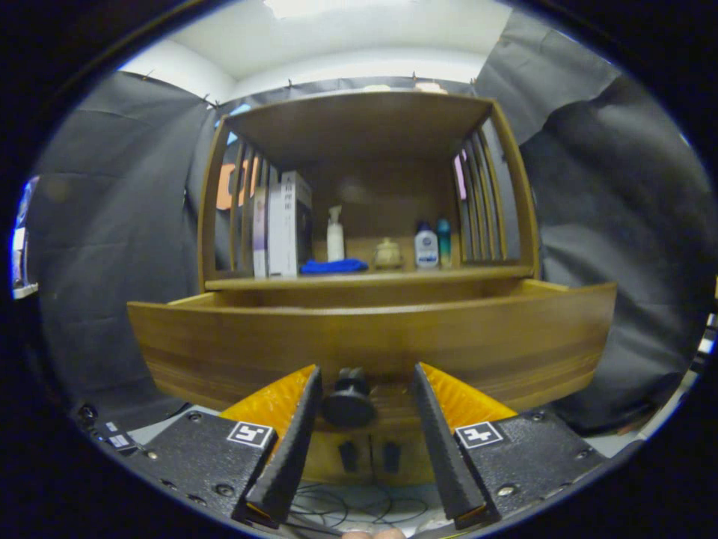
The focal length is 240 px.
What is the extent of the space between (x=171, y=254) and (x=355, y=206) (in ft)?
3.11

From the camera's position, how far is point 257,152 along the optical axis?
0.51 meters

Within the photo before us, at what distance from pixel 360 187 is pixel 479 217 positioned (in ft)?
1.08

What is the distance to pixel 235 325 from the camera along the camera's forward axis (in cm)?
14.8

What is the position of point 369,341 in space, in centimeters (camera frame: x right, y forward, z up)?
(0.6, 14.2, -5.1)

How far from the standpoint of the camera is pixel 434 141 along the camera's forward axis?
499 millimetres

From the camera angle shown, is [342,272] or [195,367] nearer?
[195,367]

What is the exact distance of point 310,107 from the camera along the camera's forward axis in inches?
14.07

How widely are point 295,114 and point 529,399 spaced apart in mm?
611

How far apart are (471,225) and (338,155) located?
1.350 feet

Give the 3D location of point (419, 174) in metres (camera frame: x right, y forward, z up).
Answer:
(0.165, 0.611, 0.308)

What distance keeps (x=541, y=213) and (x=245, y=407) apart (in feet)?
3.48

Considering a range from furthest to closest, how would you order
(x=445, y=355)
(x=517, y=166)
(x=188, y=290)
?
1. (x=188, y=290)
2. (x=517, y=166)
3. (x=445, y=355)

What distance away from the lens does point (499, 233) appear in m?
0.40

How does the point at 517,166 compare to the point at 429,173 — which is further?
the point at 429,173

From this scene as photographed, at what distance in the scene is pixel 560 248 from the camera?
2.131 ft

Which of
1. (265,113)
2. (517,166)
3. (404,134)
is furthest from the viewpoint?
(404,134)

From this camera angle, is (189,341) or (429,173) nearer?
(189,341)

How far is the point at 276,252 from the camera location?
473 mm

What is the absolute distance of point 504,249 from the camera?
0.40 metres

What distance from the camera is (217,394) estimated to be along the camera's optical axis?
0.15 m

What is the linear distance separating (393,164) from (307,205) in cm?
27.6

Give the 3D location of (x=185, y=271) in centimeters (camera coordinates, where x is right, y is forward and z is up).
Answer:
(-85.5, 95.8, -0.4)
